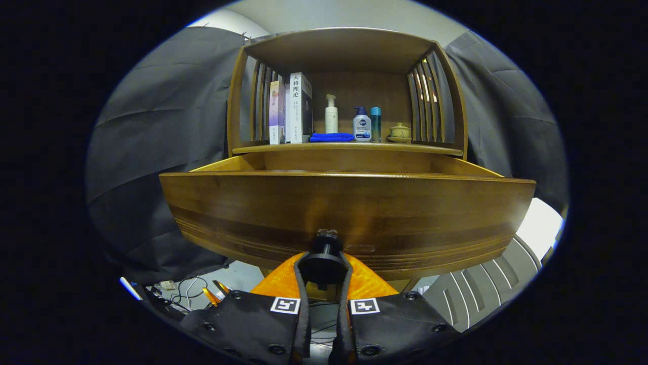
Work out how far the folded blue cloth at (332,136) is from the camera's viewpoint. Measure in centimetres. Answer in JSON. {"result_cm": 47.3}
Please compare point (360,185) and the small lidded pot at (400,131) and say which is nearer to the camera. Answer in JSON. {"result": "point (360,185)"}
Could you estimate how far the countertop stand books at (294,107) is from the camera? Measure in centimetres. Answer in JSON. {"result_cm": 41.9}
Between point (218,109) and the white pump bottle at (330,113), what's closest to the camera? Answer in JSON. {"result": "white pump bottle at (330,113)"}
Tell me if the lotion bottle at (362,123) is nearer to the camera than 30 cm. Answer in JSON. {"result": false}
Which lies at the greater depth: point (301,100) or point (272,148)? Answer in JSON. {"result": "point (301,100)"}
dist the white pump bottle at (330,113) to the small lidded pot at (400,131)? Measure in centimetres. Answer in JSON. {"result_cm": 24.3}
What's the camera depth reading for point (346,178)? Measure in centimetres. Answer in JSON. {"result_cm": 12.4}
